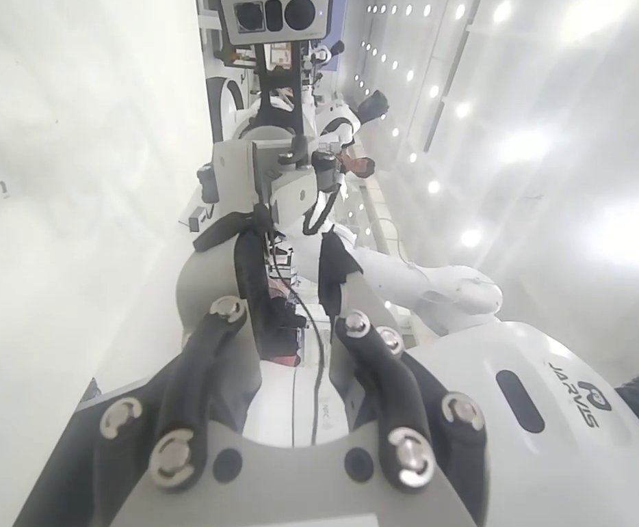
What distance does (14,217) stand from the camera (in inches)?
8.18

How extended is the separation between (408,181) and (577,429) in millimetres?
6630

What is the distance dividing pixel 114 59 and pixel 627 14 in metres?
5.20

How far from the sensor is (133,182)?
14.32 inches

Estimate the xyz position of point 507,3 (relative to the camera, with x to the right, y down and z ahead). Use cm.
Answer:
(276.6, -385.2, 447.8)

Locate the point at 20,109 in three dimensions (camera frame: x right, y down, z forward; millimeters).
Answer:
(-219, -113, 204)

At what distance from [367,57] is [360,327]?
291.78 inches

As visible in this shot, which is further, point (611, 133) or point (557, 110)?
point (557, 110)

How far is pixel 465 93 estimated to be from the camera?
5294mm

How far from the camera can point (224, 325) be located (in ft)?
0.30

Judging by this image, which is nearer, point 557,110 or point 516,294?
point 557,110

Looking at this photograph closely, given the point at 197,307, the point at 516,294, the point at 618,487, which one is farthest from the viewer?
the point at 516,294

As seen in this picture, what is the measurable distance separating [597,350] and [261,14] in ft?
16.68

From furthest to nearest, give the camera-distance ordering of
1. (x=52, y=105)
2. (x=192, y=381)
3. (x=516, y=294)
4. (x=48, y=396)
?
(x=516, y=294)
(x=48, y=396)
(x=52, y=105)
(x=192, y=381)

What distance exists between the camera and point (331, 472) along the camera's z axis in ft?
0.20

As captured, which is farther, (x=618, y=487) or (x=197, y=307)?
(x=618, y=487)

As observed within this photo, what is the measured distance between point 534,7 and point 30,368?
6.15 m

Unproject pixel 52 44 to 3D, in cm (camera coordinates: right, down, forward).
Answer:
(-21.8, -18.0, 22.6)

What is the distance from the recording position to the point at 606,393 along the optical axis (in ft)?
1.24

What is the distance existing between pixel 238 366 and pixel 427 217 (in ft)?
20.90

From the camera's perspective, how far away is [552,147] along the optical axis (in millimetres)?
4112

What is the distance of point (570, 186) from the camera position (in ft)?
13.05

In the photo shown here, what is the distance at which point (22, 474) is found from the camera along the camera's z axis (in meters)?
0.24
